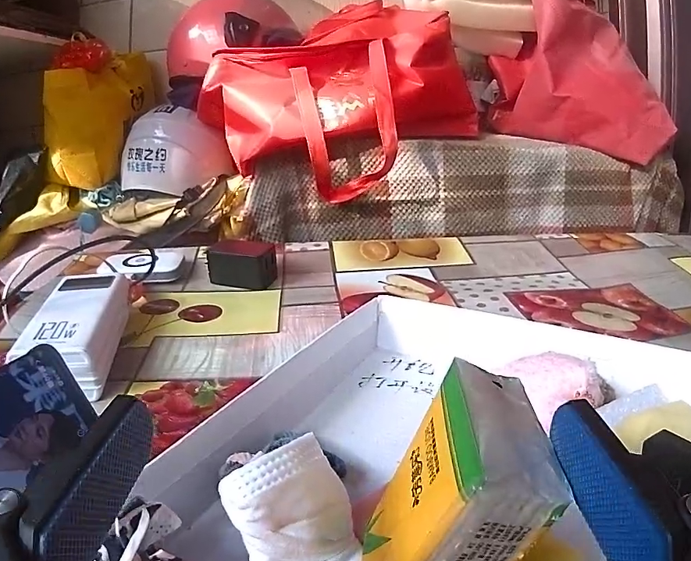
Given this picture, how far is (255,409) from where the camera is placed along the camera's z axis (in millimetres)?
238

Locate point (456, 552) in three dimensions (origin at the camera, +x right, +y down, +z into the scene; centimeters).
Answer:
(2.5, 6.3, 9.6)

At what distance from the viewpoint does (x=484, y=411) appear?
0.12m

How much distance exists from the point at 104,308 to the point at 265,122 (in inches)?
15.96

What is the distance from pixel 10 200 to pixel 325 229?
57.5 centimetres

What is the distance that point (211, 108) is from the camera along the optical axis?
2.294 ft

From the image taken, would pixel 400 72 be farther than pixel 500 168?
No

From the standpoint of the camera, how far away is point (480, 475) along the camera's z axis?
0.09 metres

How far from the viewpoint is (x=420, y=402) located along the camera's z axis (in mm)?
289

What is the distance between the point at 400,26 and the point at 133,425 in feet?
2.37

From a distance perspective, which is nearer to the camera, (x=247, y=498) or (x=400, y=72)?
(x=247, y=498)

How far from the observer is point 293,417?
0.869 ft

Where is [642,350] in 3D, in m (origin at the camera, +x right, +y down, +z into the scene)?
(0.189, 0.046, 0.264)

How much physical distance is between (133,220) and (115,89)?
0.25 metres

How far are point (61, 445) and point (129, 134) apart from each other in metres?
0.72

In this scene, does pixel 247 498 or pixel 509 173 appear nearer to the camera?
pixel 247 498

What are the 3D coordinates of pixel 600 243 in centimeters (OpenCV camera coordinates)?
(33.7, -4.9, 57.3)

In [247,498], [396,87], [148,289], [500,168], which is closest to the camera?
[247,498]

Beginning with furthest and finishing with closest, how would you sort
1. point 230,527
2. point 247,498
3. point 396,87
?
1. point 396,87
2. point 230,527
3. point 247,498

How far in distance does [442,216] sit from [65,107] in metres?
0.65

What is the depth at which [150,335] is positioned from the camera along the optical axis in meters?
0.38

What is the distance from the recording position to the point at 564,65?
64.4cm

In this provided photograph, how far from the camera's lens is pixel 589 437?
89mm
